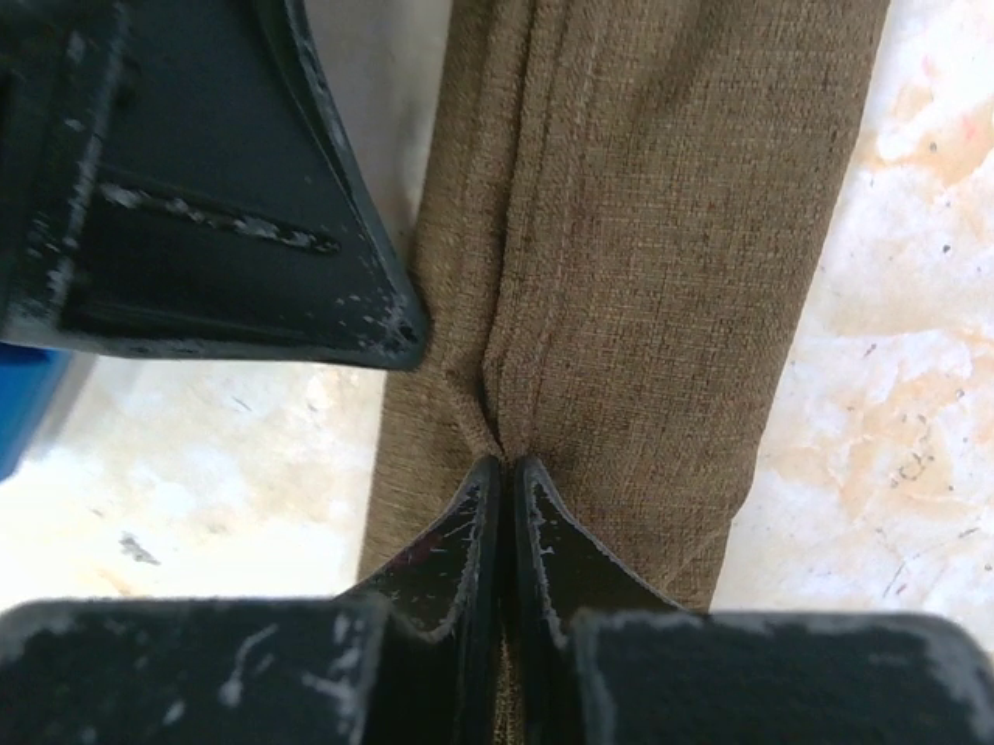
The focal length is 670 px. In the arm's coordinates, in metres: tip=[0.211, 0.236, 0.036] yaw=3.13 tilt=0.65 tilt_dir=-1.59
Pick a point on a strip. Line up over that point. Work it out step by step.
Strip: pixel (646, 202)
Where the gripper would land: (511, 436)
Gap right in the image ≈ 0.030 m
Gap up in the image ≈ 0.058 m
Image right, in the arm's axes = (cos(yaw), sin(yaw)) = (cos(3.13), sin(3.13)) = (-1.000, 0.012)
Image up, in the arm's axes = (-sin(yaw), cos(yaw)) = (-0.012, -1.000)
Move = gap right × image right + gap up × image up = 0.030 × (-1.000, 0.012) + 0.058 × (-0.012, -1.000) = (-0.031, -0.058) m
Target = tip + move = (0.211, 0.236) + (-0.031, -0.058) = (0.180, 0.178) m
Distance to move = √((-0.031)² + (-0.058)²) = 0.066 m
Lined up before moving (within 0.02 m)? 0.066 ≥ 0.02, so no
